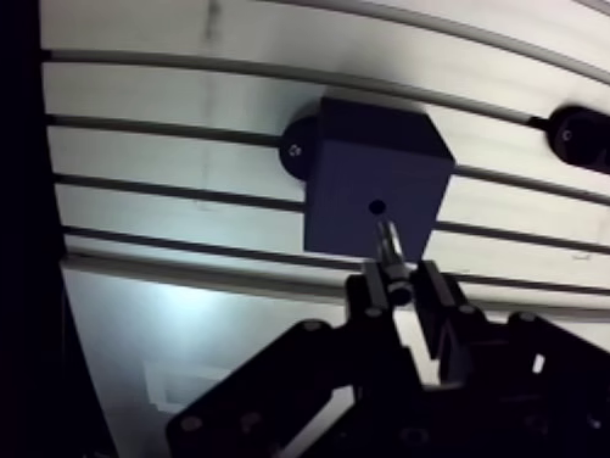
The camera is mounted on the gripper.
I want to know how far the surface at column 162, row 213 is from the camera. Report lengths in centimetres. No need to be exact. Estimated at 35 centimetres.
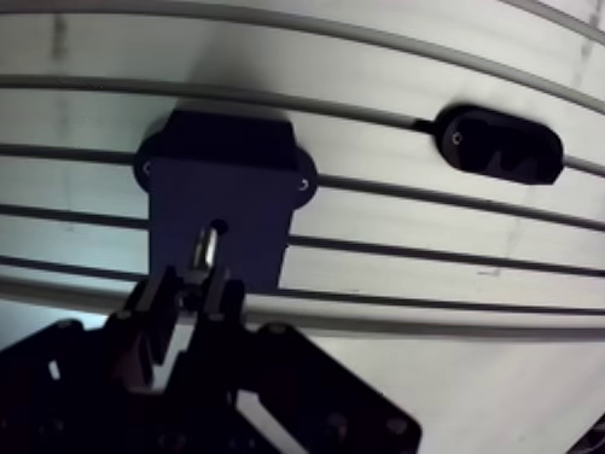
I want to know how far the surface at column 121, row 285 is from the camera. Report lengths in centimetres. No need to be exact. Estimated at 34 centimetres.
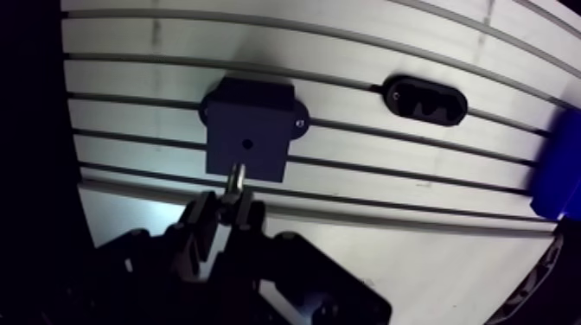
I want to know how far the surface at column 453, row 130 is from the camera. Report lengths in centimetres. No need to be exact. Estimated at 36 centimetres.
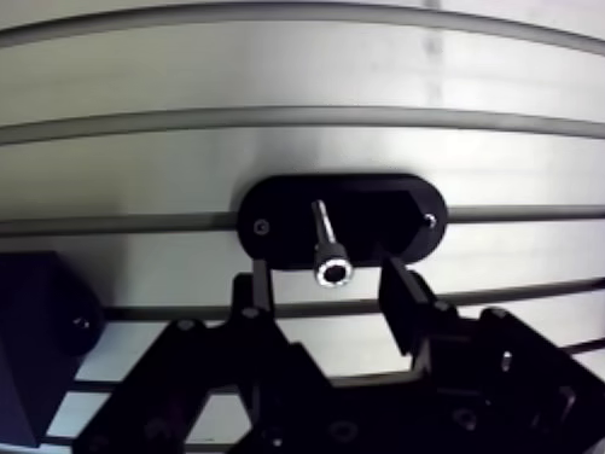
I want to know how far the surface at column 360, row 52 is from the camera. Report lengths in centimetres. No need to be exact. Estimated at 21 centimetres.
